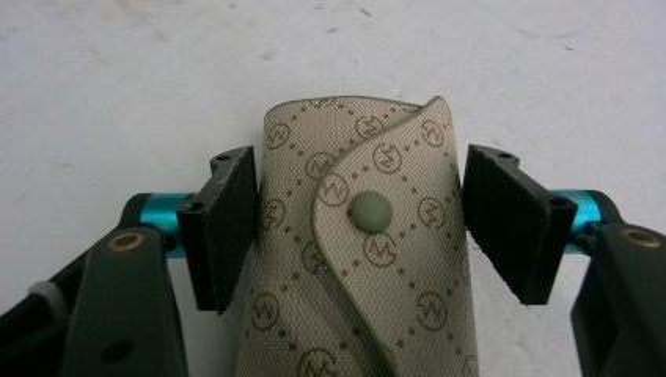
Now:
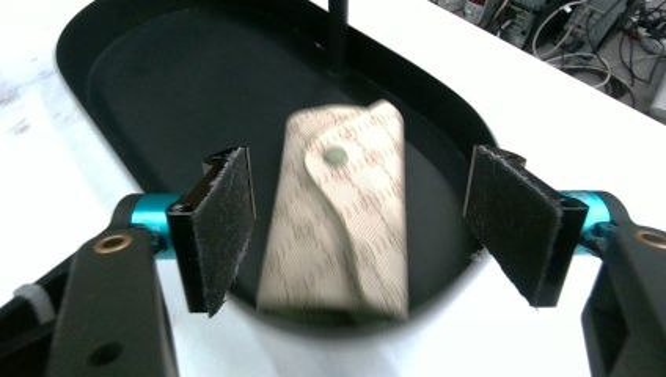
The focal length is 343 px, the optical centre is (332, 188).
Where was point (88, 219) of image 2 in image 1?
out of view
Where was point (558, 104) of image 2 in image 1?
out of view
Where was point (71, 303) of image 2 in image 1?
on the gripper
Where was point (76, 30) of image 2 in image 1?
out of view
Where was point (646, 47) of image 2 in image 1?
out of view
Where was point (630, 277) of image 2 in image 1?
on the gripper
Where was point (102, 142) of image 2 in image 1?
out of view
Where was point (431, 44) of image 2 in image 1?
out of view
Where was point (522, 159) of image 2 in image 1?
on the gripper
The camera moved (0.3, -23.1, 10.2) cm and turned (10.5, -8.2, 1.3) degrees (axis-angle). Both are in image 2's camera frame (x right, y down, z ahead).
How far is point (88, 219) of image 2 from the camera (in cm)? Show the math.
In image 1: out of view, so can't triangulate
Estimated depth ≈ 17.2 cm
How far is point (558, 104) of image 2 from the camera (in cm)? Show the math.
In image 1: out of view, so can't triangulate
Estimated depth ≈ 23.0 cm
